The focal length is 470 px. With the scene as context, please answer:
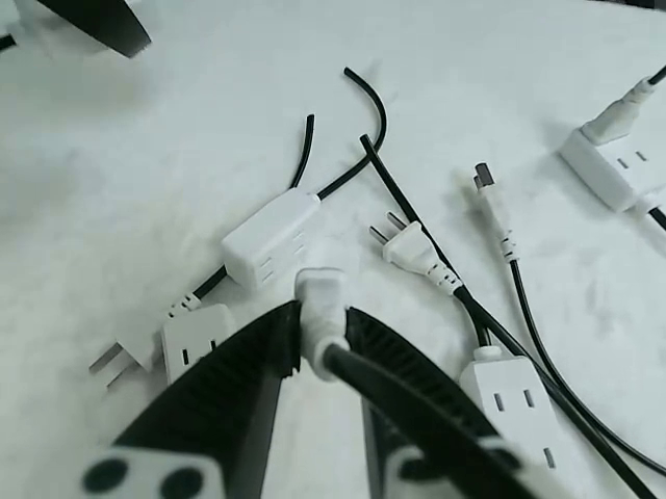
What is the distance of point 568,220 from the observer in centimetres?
24.7

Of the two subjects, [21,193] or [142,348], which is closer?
[142,348]

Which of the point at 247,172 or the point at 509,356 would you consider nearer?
the point at 509,356

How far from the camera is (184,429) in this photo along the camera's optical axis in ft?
0.27

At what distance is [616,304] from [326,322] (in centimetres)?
17.3

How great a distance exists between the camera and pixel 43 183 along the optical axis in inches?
10.78

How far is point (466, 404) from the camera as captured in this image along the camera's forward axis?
9.0 cm

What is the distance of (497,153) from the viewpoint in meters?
0.27

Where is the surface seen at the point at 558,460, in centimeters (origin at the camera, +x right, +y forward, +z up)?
(8.5, 17.4, -8.0)

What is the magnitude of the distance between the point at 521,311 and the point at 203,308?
15.1cm

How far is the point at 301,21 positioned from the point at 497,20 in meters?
0.14

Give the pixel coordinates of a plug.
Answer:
(314, 289)

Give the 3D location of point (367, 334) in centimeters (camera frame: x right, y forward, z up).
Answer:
(1.0, 11.6, -2.3)

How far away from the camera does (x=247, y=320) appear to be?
0.739 feet

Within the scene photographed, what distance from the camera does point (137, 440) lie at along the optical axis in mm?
79

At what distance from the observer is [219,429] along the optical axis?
0.08m

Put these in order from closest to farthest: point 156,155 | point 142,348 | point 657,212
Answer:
point 142,348
point 657,212
point 156,155

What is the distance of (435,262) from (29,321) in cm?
19.8
